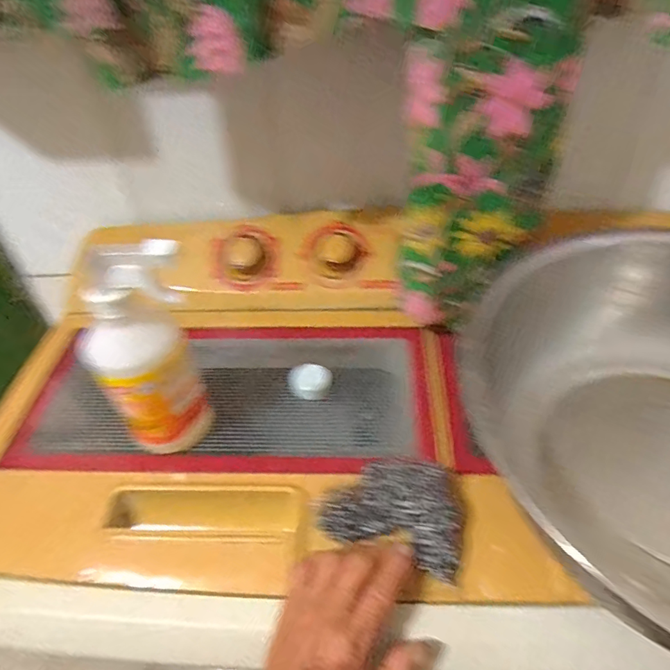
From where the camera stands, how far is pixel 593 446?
1.579 feet

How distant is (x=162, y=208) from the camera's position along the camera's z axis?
2.297 feet

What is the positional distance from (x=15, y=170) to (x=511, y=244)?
59.9 cm

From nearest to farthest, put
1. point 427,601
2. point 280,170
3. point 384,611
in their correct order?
1. point 384,611
2. point 427,601
3. point 280,170

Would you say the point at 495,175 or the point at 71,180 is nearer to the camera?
the point at 495,175

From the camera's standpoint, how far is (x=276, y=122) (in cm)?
54.4

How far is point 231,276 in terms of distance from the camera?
22.91 inches

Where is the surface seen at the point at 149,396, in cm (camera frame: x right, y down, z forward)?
(-15.1, 5.0, 40.0)

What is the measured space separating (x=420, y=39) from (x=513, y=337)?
10.15 inches

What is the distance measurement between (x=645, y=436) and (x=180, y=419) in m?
0.435

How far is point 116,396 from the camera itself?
38.7cm

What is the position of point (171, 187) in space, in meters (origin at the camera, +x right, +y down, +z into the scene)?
(-0.225, -0.203, 0.675)

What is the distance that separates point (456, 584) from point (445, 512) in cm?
5.2

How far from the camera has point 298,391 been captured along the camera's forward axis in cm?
48.8

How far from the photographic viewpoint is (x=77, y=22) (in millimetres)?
355

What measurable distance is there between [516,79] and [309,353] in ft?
1.112

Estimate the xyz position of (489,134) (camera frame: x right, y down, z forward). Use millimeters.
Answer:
(121, -157, 384)

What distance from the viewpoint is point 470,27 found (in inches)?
13.38

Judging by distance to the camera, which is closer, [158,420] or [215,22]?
[215,22]

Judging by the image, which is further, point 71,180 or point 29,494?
point 71,180

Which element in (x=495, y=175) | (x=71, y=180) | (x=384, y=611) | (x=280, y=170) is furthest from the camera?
(x=71, y=180)

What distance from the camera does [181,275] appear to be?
56.9 centimetres

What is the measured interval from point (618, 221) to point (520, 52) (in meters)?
0.308
